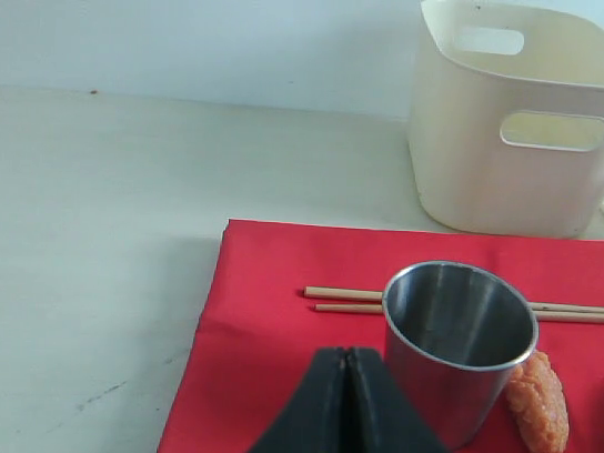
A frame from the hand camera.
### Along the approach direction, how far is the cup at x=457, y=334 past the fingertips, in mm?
179

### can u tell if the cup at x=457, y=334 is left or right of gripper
right

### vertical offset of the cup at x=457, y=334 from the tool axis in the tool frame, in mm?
down by 91

